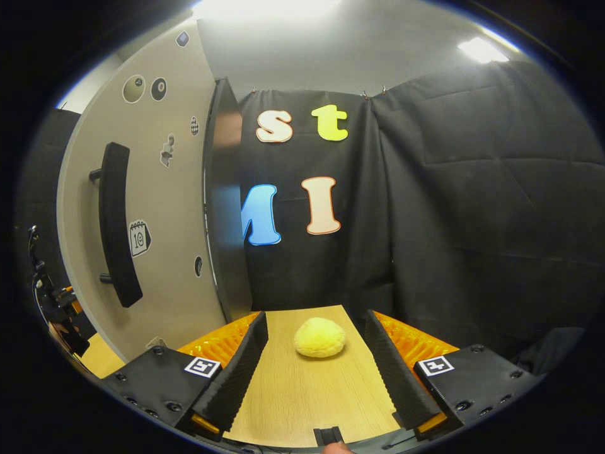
How far back from the lens is point <263, 195> (mm)?
885mm

Checking: how far is point <376, 200> from point <254, 160> (mm)?
619mm

How far does the camera sit from point <401, 137> (mm)?
760mm

what is distance between point <401, 137> and point <403, 241>
Give it in mm.
549mm

How far away does point <211, 236> sit from the point where this was shot (mm)?
382mm

Give me the range from the camera to point <254, 160>. Give it in mm.
882mm

What is the Euclidean distance between point <211, 236> and point <407, 241> (mm)?
750mm

